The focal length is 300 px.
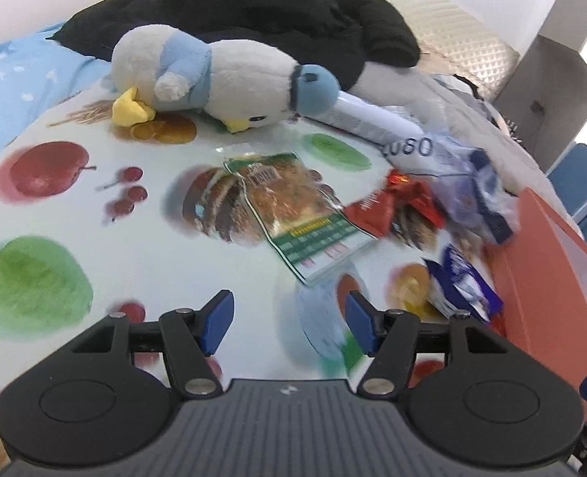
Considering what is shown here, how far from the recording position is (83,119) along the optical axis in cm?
25.8

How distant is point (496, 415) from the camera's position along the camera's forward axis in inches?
1.71

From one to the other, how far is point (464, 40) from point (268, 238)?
1.905 meters

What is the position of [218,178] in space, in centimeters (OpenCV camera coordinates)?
(-7.3, -5.8, 28.3)

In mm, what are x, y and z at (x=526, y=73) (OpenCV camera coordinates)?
(1562, -1069, 1313)

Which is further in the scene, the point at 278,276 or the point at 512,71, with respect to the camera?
the point at 512,71

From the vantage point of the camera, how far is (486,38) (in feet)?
4.116

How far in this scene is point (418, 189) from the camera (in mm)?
322

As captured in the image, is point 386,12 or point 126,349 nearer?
point 126,349

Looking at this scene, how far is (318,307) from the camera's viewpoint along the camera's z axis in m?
0.230

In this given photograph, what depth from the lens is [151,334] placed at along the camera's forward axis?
8.6cm

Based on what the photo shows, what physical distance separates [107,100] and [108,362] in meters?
0.360

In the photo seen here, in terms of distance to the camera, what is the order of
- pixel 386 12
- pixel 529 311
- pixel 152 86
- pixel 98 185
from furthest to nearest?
1. pixel 386 12
2. pixel 529 311
3. pixel 152 86
4. pixel 98 185

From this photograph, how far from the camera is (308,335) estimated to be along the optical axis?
0.688 feet

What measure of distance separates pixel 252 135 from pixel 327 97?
0.103 m

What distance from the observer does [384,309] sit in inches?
9.98

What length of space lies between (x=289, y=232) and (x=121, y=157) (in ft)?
0.584

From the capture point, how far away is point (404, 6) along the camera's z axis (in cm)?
126.0

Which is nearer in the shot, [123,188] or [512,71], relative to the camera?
[123,188]

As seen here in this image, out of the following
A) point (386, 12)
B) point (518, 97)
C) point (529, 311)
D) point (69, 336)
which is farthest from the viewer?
point (518, 97)

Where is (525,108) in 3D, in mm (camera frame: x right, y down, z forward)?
(1623, -880, 1480)

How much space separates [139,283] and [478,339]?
0.192 metres

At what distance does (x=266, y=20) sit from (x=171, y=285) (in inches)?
18.77
